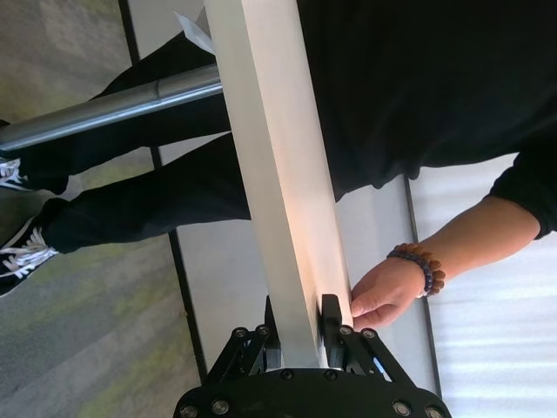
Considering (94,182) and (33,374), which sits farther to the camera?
(94,182)

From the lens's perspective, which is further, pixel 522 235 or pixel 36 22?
pixel 36 22

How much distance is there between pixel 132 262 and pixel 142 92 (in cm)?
103.7

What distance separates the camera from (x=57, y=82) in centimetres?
105.0

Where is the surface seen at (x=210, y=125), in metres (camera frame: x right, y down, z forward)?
(-0.133, -0.166, 0.670)

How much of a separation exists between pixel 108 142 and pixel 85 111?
383 mm

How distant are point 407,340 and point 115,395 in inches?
41.36

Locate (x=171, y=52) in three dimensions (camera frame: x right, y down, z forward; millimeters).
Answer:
(-181, -269, 580)

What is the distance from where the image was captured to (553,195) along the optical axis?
0.489m

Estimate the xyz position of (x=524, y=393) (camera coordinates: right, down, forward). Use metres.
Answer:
(0.890, 0.660, 1.232)

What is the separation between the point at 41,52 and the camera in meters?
1.012

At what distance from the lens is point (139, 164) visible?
1.375 metres

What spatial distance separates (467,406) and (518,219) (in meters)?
1.131

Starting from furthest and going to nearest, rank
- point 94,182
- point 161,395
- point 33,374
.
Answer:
point 161,395 → point 94,182 → point 33,374

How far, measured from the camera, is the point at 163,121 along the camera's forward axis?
66.1cm

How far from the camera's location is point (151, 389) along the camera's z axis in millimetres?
1240

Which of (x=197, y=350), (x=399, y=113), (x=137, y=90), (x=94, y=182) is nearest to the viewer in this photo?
(x=137, y=90)

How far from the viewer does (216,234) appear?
1461 millimetres

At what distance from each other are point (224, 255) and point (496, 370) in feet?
3.677

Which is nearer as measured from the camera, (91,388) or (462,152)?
(462,152)

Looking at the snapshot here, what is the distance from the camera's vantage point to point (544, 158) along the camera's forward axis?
0.513m

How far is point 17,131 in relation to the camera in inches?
15.10

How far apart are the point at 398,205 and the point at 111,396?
114.9cm
